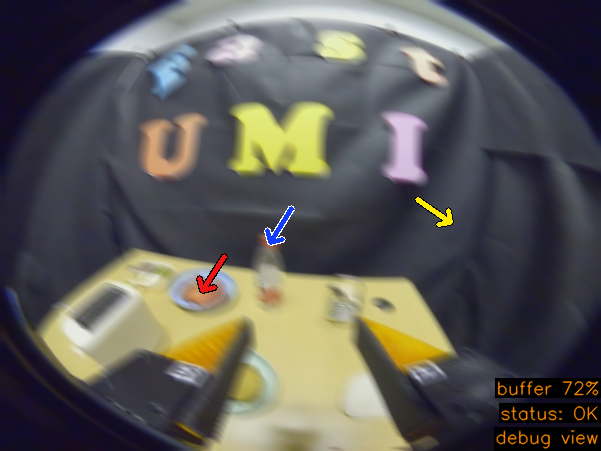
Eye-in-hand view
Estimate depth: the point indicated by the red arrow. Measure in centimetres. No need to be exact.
53 centimetres
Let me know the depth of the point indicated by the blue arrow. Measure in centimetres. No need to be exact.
47 centimetres
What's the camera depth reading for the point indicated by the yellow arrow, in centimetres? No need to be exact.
73 centimetres
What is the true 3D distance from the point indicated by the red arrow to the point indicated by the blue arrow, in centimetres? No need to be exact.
29 centimetres
